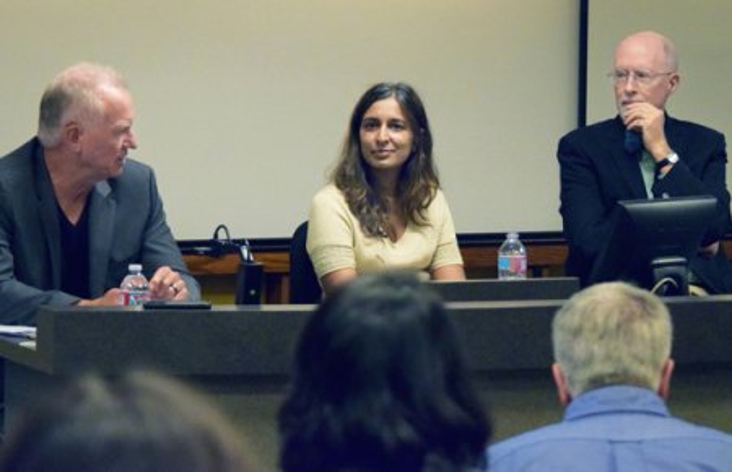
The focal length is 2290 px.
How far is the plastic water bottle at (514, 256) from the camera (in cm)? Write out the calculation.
Opposite edges: (512, 232), (512, 279)
Real span ≈ 16.0 cm
Span in the image = 279 - 232 = 47 px
Distance = focal length · real span / span in the image = 2290 · 16.0 / 47 = 779.6 cm
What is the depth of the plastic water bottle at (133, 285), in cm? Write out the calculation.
Opposite edges: (135, 263), (135, 306)
Real span ≈ 12.5 cm
Span in the image = 306 - 263 = 43 px
Distance = focal length · real span / span in the image = 2290 · 12.5 / 43 = 665.7 cm
